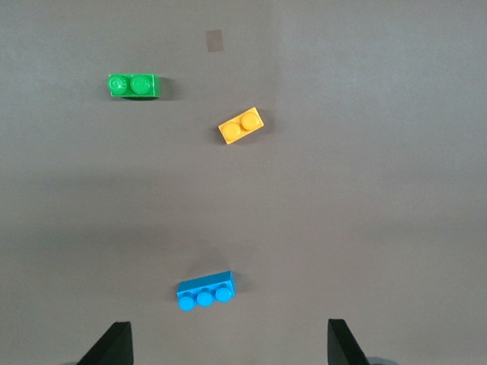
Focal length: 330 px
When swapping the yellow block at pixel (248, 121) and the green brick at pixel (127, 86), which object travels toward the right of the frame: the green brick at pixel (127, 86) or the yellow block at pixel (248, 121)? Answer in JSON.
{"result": "the green brick"}
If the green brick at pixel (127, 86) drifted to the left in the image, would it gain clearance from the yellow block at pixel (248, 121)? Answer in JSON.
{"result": "yes"}
